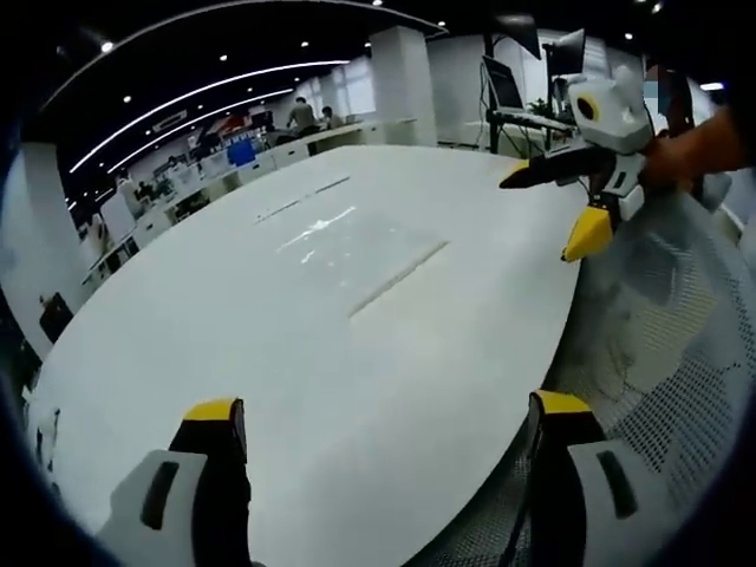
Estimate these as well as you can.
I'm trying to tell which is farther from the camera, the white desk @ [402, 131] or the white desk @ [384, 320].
My answer is the white desk @ [402, 131].
